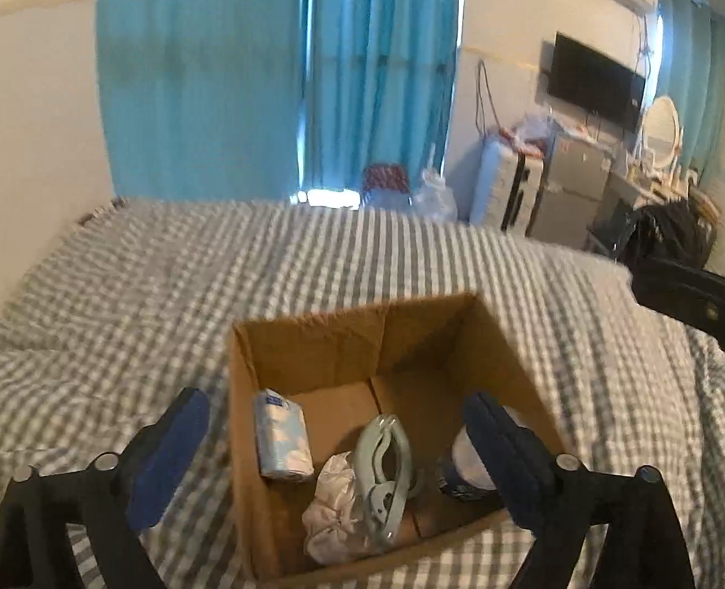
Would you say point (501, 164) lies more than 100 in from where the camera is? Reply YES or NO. NO
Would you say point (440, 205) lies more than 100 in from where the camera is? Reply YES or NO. NO
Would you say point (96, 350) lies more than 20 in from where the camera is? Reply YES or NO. NO
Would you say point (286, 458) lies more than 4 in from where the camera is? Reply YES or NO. YES
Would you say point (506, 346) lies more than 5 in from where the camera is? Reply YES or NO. YES
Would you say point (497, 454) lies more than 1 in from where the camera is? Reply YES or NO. YES
